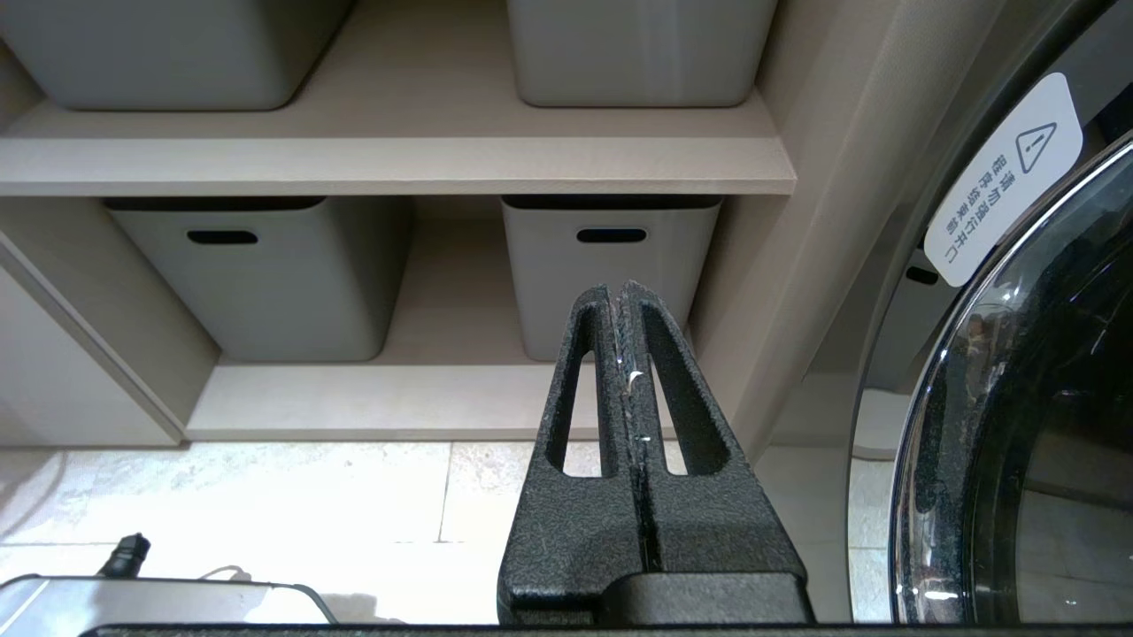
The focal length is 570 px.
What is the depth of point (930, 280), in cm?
30.3
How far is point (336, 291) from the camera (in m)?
0.717
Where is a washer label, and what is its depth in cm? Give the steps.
Pixel: (1028, 153)
Endpoints: (930, 260), (1073, 104)
Size in the image = √((1073 - 930)² + (260 - 104)²) = 212 px
True size ≈ 9.4 cm
Distance = focal length × true size / size in the image = 570 × 9.4 / 212 = 25.3 cm
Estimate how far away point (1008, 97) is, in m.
0.261
